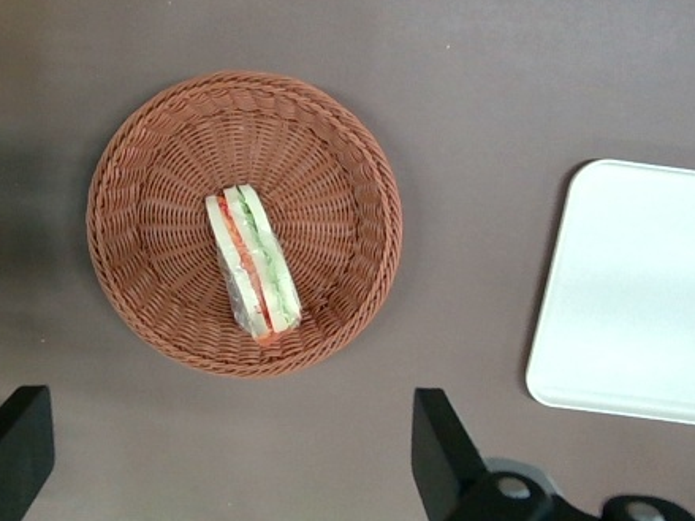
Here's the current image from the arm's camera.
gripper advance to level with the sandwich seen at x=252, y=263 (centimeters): 37.5
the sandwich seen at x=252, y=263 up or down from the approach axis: down
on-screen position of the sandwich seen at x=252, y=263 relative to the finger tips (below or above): above
